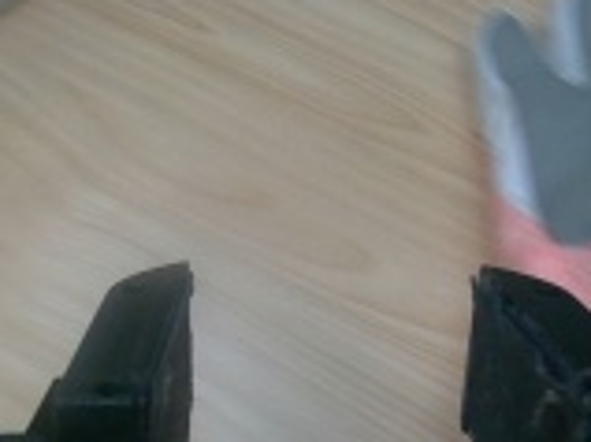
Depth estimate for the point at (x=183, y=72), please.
318 millimetres.
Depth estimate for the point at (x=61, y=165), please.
286 millimetres.
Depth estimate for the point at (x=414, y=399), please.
232 millimetres.
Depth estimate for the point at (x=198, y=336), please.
243 millimetres.
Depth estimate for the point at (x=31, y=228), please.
267 millimetres.
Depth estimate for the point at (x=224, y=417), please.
226 millimetres.
